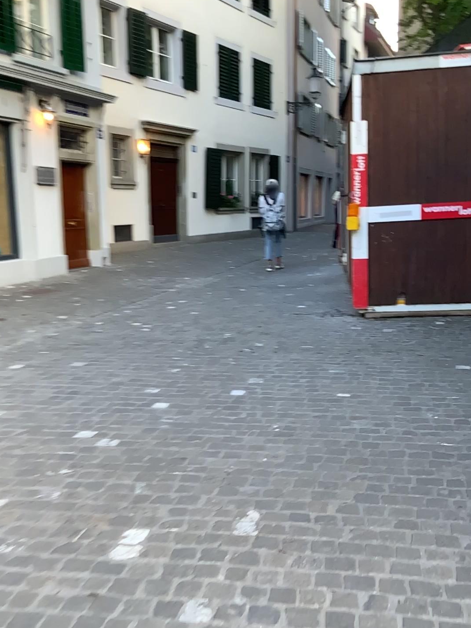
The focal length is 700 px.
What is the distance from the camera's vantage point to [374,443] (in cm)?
341

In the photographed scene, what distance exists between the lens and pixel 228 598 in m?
2.09

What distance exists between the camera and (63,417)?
4073mm

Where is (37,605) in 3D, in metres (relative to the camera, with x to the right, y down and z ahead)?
(-0.59, 0.87, 2.08)

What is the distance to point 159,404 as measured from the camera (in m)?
4.29

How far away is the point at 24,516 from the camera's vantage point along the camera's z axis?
2730 millimetres

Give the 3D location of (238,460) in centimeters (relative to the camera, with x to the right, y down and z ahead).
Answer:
(2, 68, 328)

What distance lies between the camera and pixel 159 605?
2.07 metres

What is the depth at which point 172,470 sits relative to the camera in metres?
3.18

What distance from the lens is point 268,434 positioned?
3.65m

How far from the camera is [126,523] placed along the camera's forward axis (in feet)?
8.63

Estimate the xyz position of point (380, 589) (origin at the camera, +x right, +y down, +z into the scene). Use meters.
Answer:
(0.44, 0.83, 2.12)
